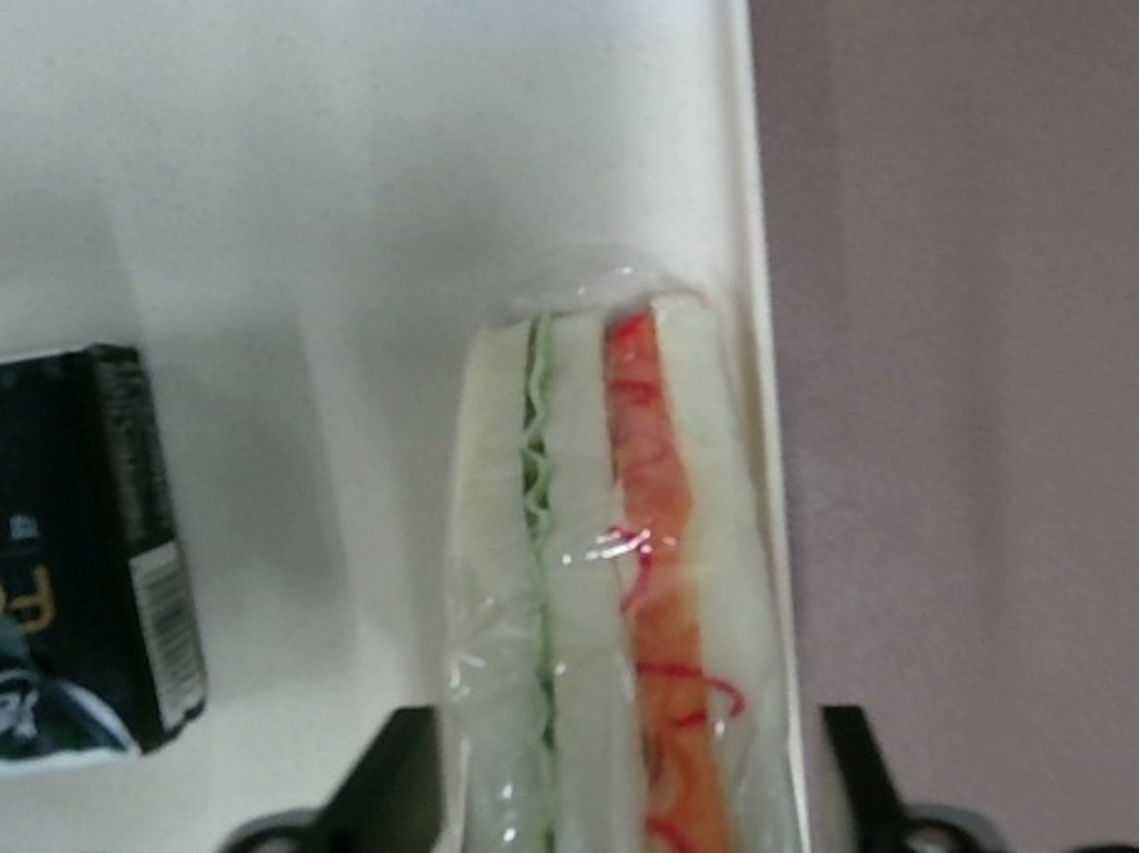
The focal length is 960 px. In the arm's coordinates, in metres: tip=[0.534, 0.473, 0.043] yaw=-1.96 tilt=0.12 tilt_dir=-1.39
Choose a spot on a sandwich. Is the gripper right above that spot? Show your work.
Sandwich: pixel (626, 633)
Going straight down, the gripper lands at: (635, 738)
Error right in the image ~ -0.001 m
Error up in the image ~ 0.018 m
Image right, in the arm's axes = (cos(yaw), sin(yaw)) = (cos(-1.96), sin(-1.96)) = (-0.379, -0.925)
Image up, in the arm's axes = (-sin(yaw), cos(yaw)) = (0.925, -0.379)
Move = error right * image right + error up * image up = -0.001 * (-0.379, -0.925) + 0.018 * (0.925, -0.379) = (0.017, -0.006) m
Goal = tip + move = (0.534, 0.473) + (0.017, -0.006) = (0.551, 0.467) m
Distance to move = sqrt(0.017**2 + (-0.006)**2) = 0.018 m
Lined up (within 0.02 m)? 0.018 < 0.02, so yes
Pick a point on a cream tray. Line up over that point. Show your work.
Cream tray: pixel (266, 112)
Going straight down, the gripper lands at: (635, 738)
Error right in the image ~ -0.069 m
Error up in the image ~ 0.112 m
Image right, in the arm's axes = (cos(yaw), sin(yaw)) = (cos(-1.96), sin(-1.96)) = (-0.379, -0.925)
Image up, in the arm's axes = (-sin(yaw), cos(yaw)) = (0.925, -0.379)
Move = error right * image right + error up * image up = -0.069 * (-0.379, -0.925) + 0.112 * (0.925, -0.379) = (0.130, 0.021) m
Goal = tip + move = (0.534, 0.473) + (0.130, 0.021) = (0.664, 0.494) m
Distance to move = sqrt(0.130**2 + 0.021**2) = 0.132 m
Lined up to begin with (within 0.02 m)? 0.132 >= 0.02, so no
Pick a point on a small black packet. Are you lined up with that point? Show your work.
Small black packet: pixel (31, 556)
Going straight down, the gripper lands at: (635, 738)
Error right in the image ~ -0.100 m
Error up in the image ~ 0.031 m
Image right, in the arm's axes = (cos(yaw), sin(yaw)) = (cos(-1.96), sin(-1.96)) = (-0.379, -0.925)
Image up, in the arm's axes = (-sin(yaw), cos(yaw)) = (0.925, -0.379)
Move = error right * image right + error up * image up = -0.100 * (-0.379, -0.925) + 0.031 * (0.925, -0.379) = (0.067, 0.081) m
Goal = tip + move = (0.534, 0.473) + (0.067, 0.081) = (0.601, 0.554) m
Distance to move = sqrt(0.067**2 + 0.081**2) = 0.105 m
Lined up (within 0.02 m)? 0.105 >= 0.02, so no
